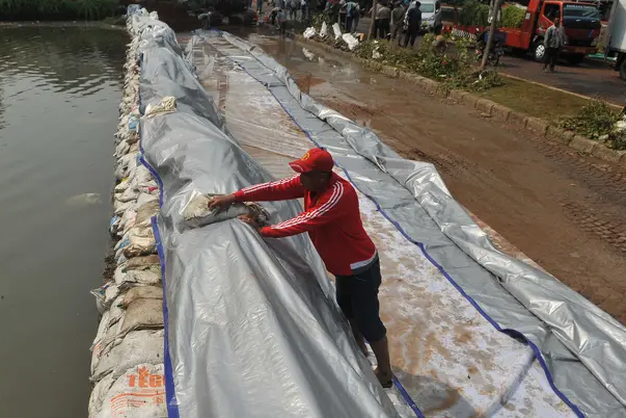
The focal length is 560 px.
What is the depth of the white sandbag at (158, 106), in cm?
651.2
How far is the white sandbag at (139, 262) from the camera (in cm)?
446.9
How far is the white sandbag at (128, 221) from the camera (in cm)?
547.1
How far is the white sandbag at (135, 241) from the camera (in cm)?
468.8
